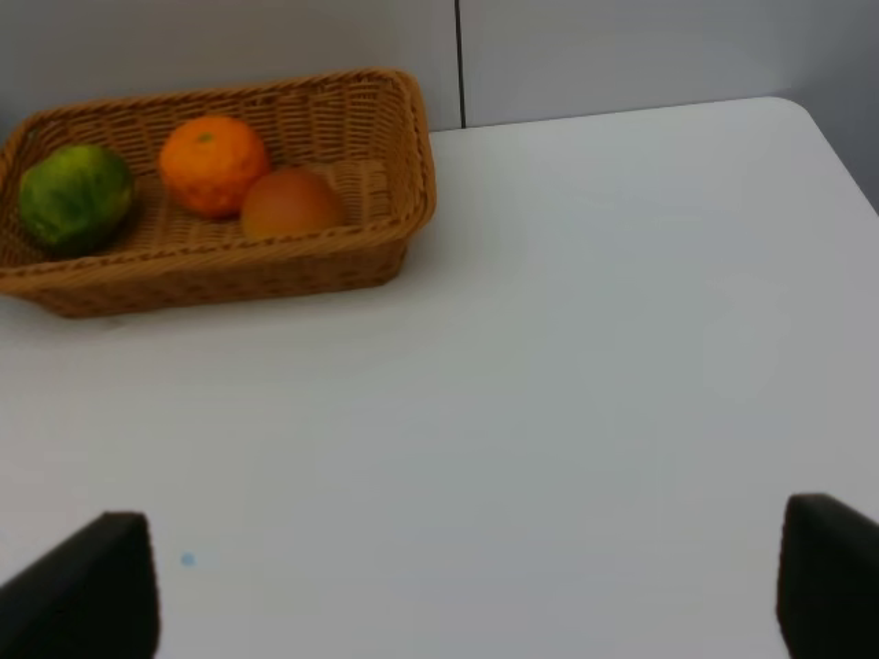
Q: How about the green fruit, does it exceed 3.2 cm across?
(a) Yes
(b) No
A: a
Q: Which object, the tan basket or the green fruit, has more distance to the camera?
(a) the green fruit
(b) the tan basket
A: b
